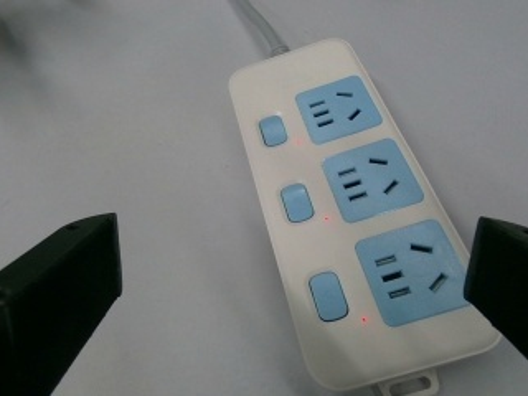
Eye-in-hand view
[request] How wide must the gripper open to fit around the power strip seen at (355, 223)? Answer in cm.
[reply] 6.8 cm
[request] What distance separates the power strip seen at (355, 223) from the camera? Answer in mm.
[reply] 143 mm
